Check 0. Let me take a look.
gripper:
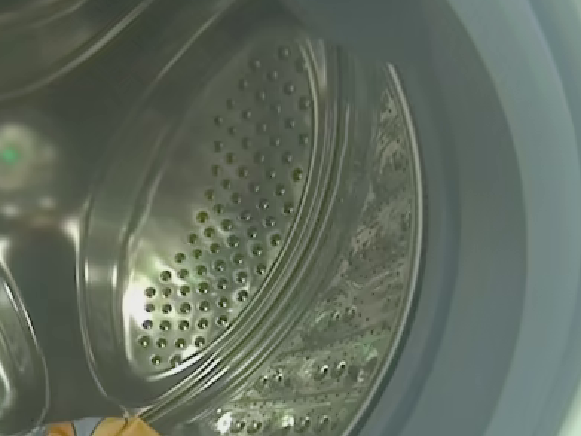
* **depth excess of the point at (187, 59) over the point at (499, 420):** 25.3 centimeters.
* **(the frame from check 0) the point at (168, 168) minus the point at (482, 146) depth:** 29.7 centimeters.
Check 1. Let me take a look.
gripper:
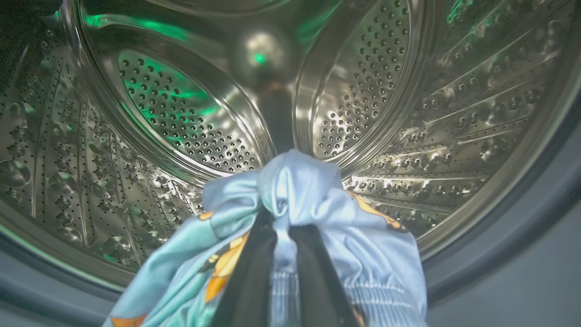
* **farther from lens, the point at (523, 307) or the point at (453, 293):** The point at (453, 293).
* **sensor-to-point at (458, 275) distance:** 13.3 centimeters.
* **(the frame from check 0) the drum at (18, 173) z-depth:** 48.1 centimeters.
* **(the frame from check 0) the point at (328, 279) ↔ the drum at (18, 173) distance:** 24.6 centimeters.
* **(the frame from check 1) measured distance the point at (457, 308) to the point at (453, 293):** 0.9 centimeters.
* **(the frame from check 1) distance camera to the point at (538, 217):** 10.5 centimeters.
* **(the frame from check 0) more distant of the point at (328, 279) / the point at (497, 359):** The point at (328, 279).
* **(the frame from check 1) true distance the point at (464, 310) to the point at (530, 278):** 3.8 centimeters.
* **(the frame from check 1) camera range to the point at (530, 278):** 10.0 centimeters.
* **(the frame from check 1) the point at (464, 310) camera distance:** 11.9 centimeters.
